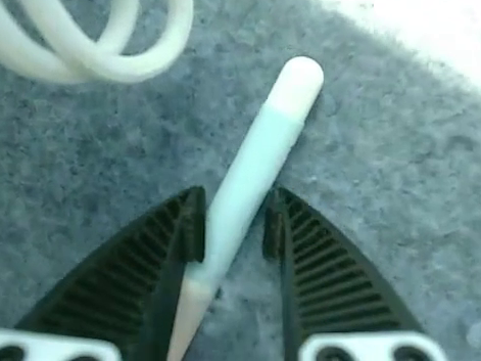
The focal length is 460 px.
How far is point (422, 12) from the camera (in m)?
0.119
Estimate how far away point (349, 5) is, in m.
0.122
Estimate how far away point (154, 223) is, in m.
0.109
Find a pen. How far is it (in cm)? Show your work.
Location: (252, 167)
Edges: (214, 196), (253, 217)
Span in pixels = sqrt((253 - 214)**2 + (217 - 196)**2) = 44 px
True span ~ 1.2 cm
Depth = focal length * true span / span in pixels = 460 * 1.2 / 44 = 12.5 cm
